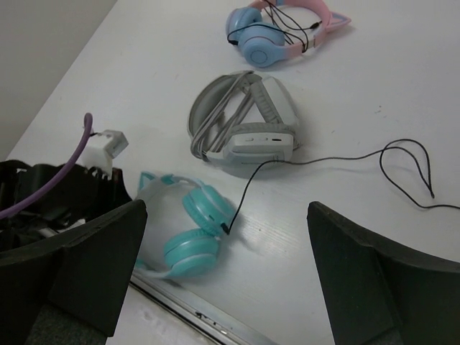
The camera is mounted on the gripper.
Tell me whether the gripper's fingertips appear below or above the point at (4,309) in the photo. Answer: Above
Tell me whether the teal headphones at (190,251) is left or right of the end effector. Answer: Left
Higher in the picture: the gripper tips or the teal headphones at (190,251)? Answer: The gripper tips
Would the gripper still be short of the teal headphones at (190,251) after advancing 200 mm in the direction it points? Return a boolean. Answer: False
